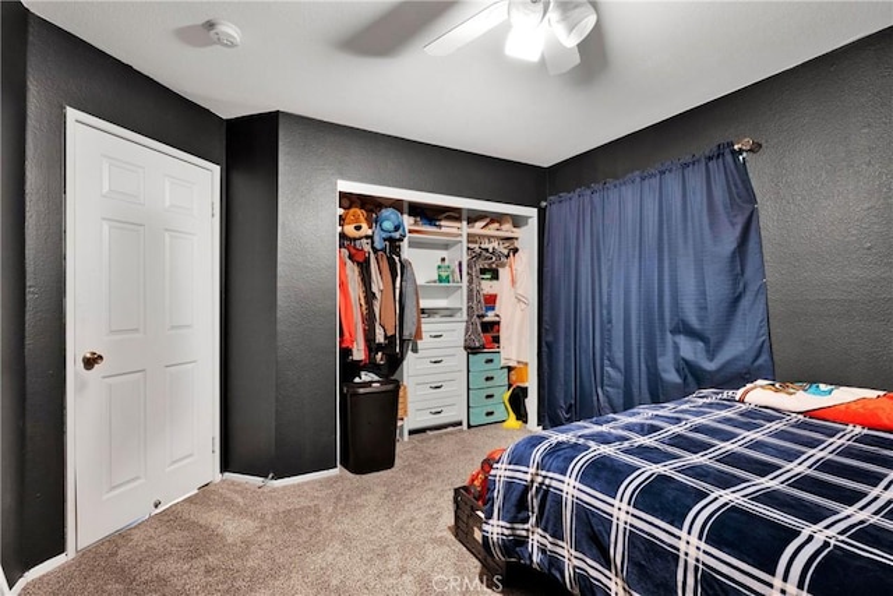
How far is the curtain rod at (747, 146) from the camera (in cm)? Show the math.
Edges: (733, 145), (762, 145)
Actual size ≈ 17.0 cm
Apparent size = 762 - 733 = 29 px
Focal length ≈ 430 px
Depth = focal length × actual size / apparent size = 430 × 17.0 / 29 = 252.1 cm
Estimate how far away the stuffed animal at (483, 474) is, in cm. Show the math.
Edges: (501, 447), (479, 503)
Actual size ≈ 27.1 cm
Apparent size = √((501 - 479)² + (503 - 447)²) = 60 px
Depth = focal length × actual size / apparent size = 430 × 27.1 / 60 = 194.2 cm
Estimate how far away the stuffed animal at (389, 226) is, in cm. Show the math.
Edges: (384, 207), (384, 250)
Actual size ≈ 32.8 cm
Apparent size = 250 - 207 = 43 px
Depth = focal length × actual size / apparent size = 430 × 32.8 / 43 = 328.0 cm
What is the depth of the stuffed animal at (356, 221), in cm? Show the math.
Edges: (356, 206), (356, 239)
Actual size ≈ 24.1 cm
Apparent size = 239 - 206 = 33 px
Depth = focal length × actual size / apparent size = 430 × 24.1 / 33 = 314.0 cm
